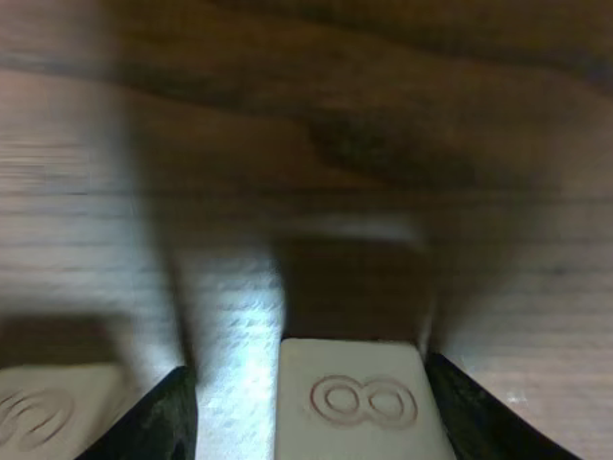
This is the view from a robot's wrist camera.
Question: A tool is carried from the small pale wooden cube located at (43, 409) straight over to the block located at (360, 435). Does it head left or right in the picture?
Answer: Right

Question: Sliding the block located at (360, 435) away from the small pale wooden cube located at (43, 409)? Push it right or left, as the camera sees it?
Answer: Right

